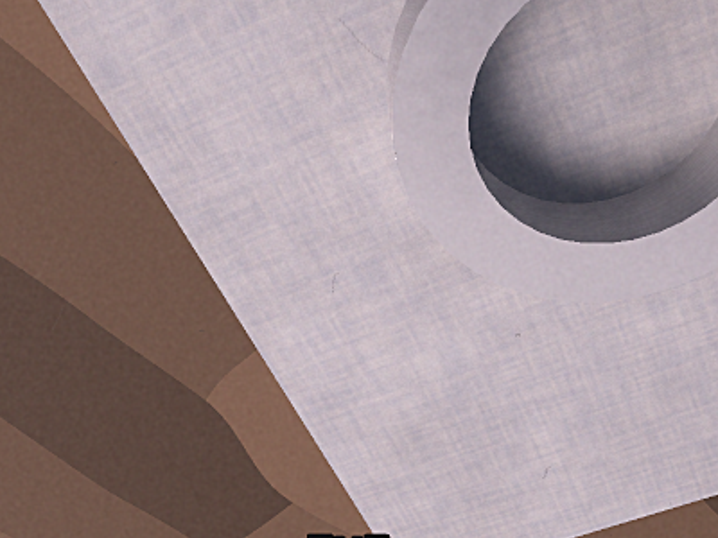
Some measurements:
**Question:** Not the pixel distance, the real one: how far is the point at x=35, y=501 from the point at x=359, y=217, in millimetres? No need to be exact. Tell me briefly.
**Answer:** Looks like 170 millimeters.

**Question:** In this image, which is closer: the point at x=542, y=436 or the point at x=359, y=217? Tell me briefly.
**Answer:** The closer one is the point at x=359, y=217.

**Question:** Depth of the point at x=6, y=515 from the viewer, in millimetres? No need to be exact. Tell me briefly.
**Answer:** The point at x=6, y=515 sits about 310 millimeters away.

**Question:** Estimate how far from the lens the point at x=47, y=370 is. Use millimetres. No need to be exact. Tell me briefly.
**Answer:** I'd estimate 274 millimeters.

**Question:** How far from the camera would you say the point at x=595, y=454 is, in millimetres? No need to be exact. Tell me briefly.
**Answer:** Its depth is about 299 millimeters.

**Question:** How far off is the point at x=210, y=359 from whoever took this picture, in millimetres? No need to be exact. Tell me briefly.
**Answer:** Approximately 274 millimeters.

**Question:** Distance from the point at x=595, y=454 to the point at x=210, y=359, in millimetres? No need to be exact. Tell me briefly.
**Answer:** Close to 141 millimeters.

